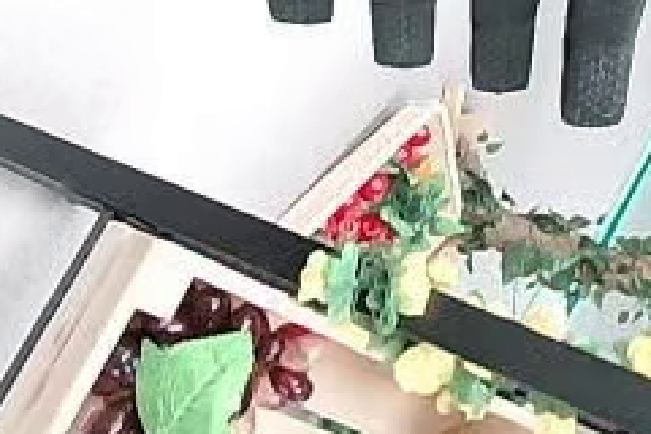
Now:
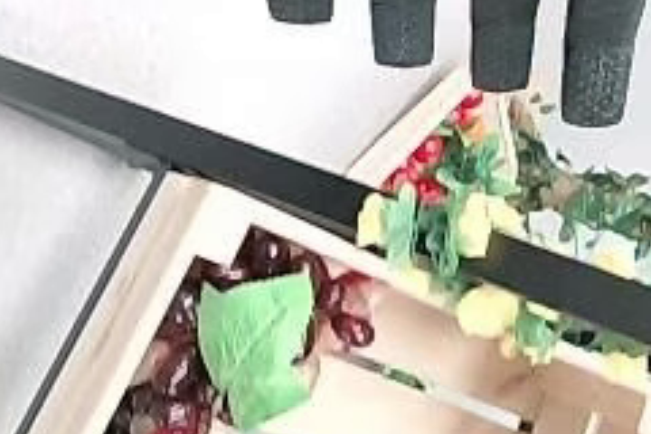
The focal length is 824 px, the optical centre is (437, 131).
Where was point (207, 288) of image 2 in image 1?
[147, 344]
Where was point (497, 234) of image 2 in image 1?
[436, 292]
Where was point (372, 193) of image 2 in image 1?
[316, 249]
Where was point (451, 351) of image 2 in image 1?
[388, 404]
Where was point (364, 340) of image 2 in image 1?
[302, 394]
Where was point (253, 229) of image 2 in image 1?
[195, 282]
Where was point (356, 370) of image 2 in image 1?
[292, 422]
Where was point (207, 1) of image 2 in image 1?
[158, 38]
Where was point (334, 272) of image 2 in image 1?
[274, 324]
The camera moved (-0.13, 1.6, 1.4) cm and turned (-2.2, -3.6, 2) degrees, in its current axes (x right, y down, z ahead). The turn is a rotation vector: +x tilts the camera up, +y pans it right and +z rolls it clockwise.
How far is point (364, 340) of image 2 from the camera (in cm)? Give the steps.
Match in image 1: (302, 394)
Lens distortion: small
Corrected for the turn = (302, 394) rotated by (2.2, 3.6, -2) degrees = (364, 361)
Shift in y = 361 - 340 = 21 px
Pixels from centre = 361 - 131 = 230 px
Depth = (focal length · move down - pixels from centre · move ahead) / shift = (824 · 1.6 - 230 · 1.4) / 21 = (1318.4 - 322) / 21 = 996.4 / 21 = 47.4 cm
